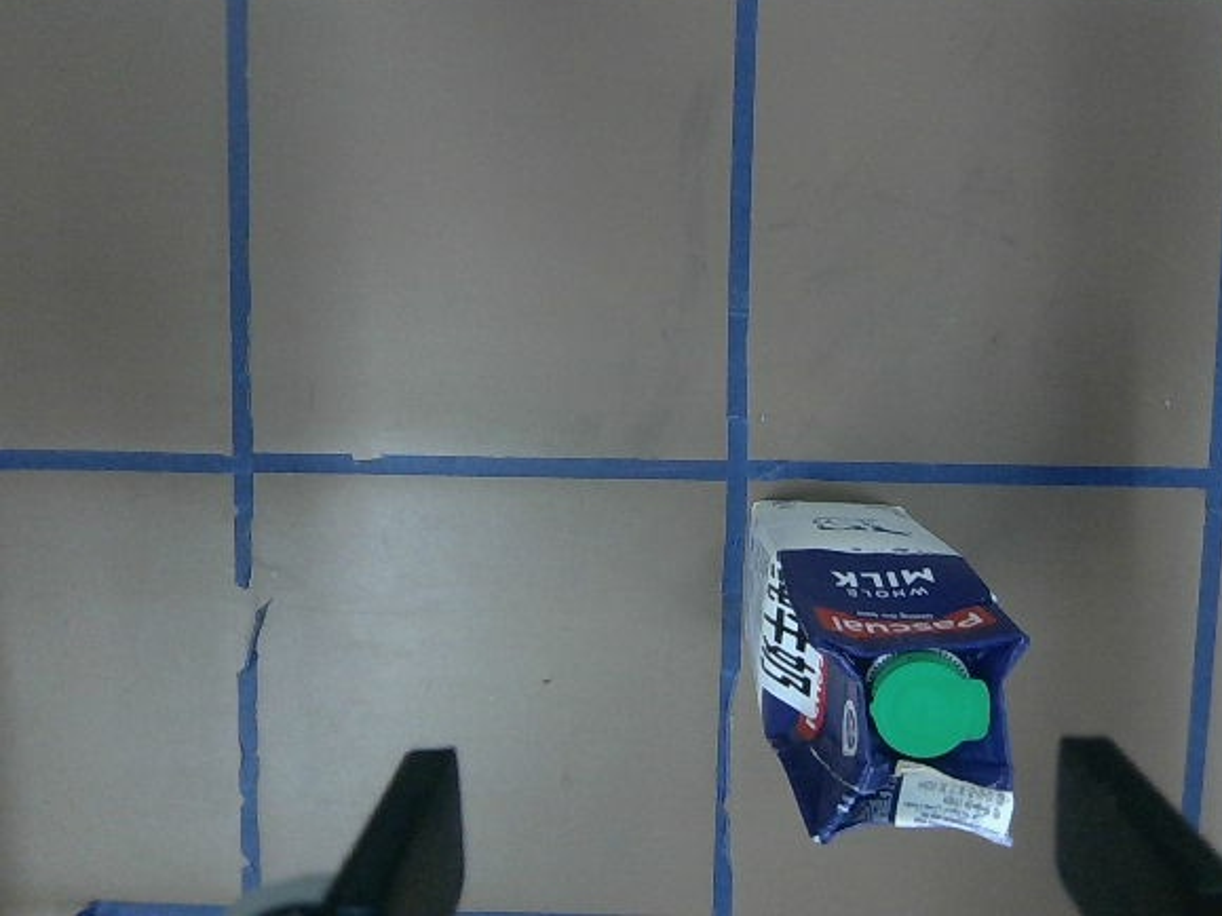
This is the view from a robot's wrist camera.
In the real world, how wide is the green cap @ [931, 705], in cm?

3.5 cm

